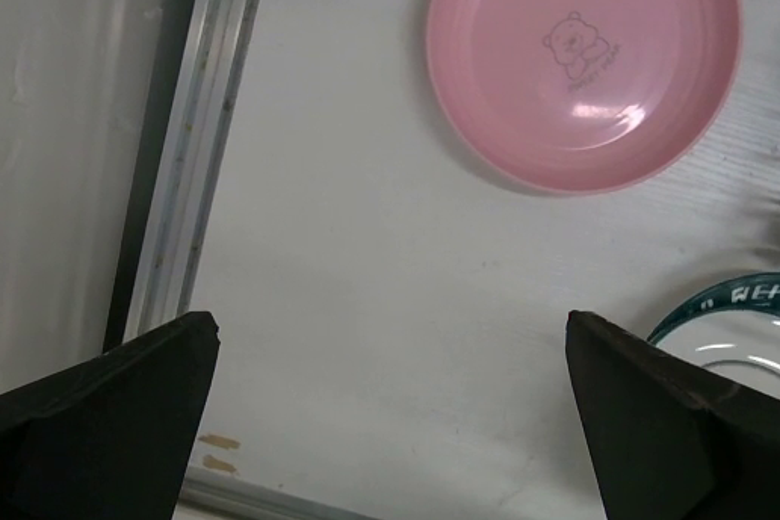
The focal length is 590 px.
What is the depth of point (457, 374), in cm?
43.1
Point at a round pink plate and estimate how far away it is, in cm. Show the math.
Position in the image: (584, 37)
Edges: (428, 40), (739, 40)
Size in pixels = 739 - 428 = 311 px
Physical size ≈ 19.9 cm
Depth = focal length × physical size / size in pixels = 590 × 19.9 / 311 = 37.8 cm
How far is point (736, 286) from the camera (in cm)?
40.7
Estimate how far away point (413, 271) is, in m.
0.423
